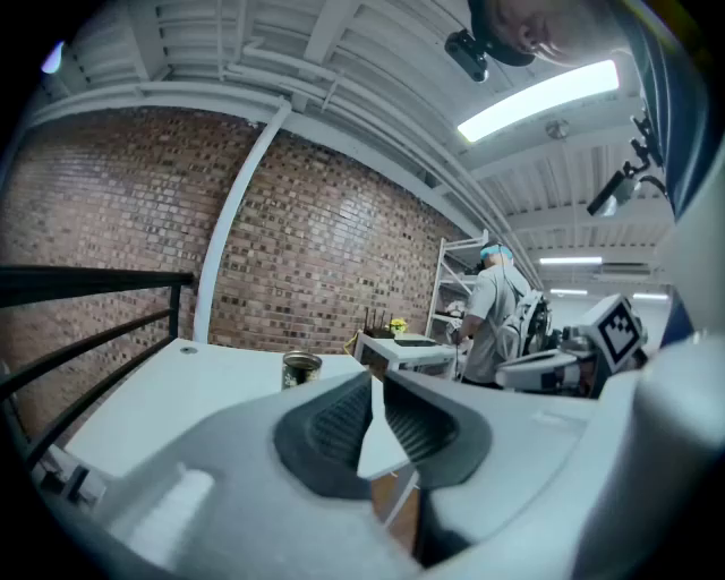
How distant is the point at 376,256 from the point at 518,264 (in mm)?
3616

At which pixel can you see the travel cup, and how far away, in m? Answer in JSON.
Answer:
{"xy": [301, 369], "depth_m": 0.285}

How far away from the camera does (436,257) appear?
198.3 centimetres

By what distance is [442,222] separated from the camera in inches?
80.16

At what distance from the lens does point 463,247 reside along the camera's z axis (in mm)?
1707

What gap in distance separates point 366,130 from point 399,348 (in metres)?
2.303

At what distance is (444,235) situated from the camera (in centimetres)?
206.0

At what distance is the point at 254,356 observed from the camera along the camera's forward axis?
0.548 metres

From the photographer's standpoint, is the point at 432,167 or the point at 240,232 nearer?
the point at 240,232

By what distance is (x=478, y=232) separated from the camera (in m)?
2.558

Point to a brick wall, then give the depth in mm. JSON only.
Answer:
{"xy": [316, 248], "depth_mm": 1292}

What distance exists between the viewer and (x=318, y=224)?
1.288 metres

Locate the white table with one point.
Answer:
[170, 395]

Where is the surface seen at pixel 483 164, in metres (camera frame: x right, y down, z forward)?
(1.151, -1.237, 1.269)

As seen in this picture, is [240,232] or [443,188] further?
[443,188]

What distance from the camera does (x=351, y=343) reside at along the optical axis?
4.845 ft

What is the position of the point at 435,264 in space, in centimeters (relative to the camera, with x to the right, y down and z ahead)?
(82.9, -29.5, 197.6)

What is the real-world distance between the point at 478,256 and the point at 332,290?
172.5 cm

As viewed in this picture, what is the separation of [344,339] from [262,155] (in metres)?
1.596

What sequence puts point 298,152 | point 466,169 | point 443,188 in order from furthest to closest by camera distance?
1. point 443,188
2. point 466,169
3. point 298,152
